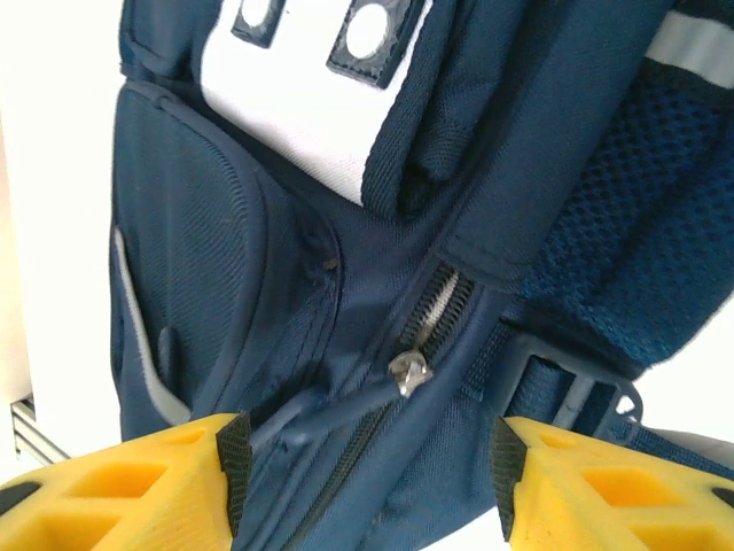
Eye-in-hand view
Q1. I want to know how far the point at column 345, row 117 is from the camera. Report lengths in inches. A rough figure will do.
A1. 5in

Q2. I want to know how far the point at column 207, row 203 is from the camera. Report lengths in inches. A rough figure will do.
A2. 6in

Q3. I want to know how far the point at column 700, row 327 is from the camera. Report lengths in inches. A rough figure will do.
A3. 4in

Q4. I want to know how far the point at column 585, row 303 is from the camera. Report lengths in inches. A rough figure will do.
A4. 5in

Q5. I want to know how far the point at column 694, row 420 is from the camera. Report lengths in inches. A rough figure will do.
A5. 7in

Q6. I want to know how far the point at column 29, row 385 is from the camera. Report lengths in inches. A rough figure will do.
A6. 26in

